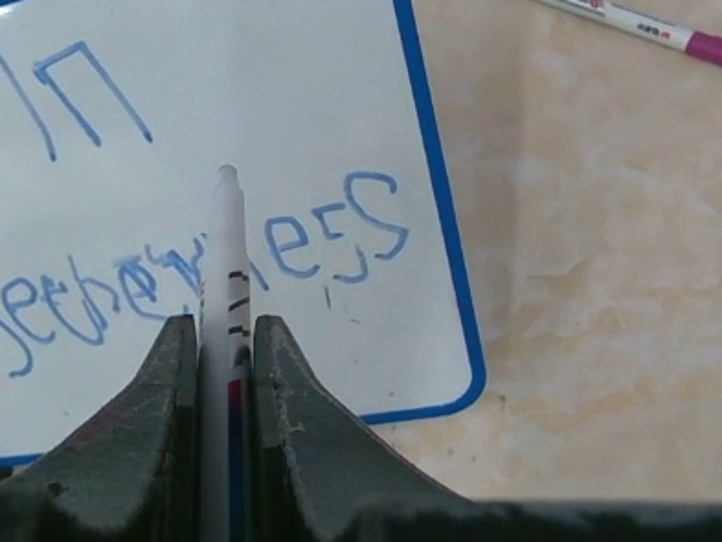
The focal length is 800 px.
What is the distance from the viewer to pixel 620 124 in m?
0.386

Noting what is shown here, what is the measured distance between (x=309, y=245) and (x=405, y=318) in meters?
0.049

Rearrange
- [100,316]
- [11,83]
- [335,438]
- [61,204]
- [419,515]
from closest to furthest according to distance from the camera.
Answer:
[419,515] < [335,438] < [11,83] < [61,204] < [100,316]

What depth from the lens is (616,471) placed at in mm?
345

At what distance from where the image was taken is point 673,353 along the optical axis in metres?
0.353

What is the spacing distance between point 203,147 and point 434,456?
17.1cm

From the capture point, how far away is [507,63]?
1.333ft

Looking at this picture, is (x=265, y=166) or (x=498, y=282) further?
(x=498, y=282)

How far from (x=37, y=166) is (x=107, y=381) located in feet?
0.342

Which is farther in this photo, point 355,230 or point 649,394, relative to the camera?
point 649,394

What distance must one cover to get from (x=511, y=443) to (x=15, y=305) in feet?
0.722

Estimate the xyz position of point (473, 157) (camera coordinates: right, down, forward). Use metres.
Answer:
(0.053, -0.056, 0.396)

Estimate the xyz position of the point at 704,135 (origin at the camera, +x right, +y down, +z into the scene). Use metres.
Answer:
(0.154, -0.062, 0.377)

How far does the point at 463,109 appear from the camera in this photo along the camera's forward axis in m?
0.404

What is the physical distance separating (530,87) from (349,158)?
0.154 m

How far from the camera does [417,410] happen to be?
0.341 m

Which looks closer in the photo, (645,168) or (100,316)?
(100,316)

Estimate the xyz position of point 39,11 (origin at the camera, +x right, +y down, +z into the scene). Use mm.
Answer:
(-111, -90, 258)

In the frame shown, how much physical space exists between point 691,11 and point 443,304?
0.203 metres

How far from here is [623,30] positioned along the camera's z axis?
0.395 meters

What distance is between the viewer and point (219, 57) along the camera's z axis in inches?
10.43

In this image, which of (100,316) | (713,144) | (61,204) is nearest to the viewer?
(61,204)

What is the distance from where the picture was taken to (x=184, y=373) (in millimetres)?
107
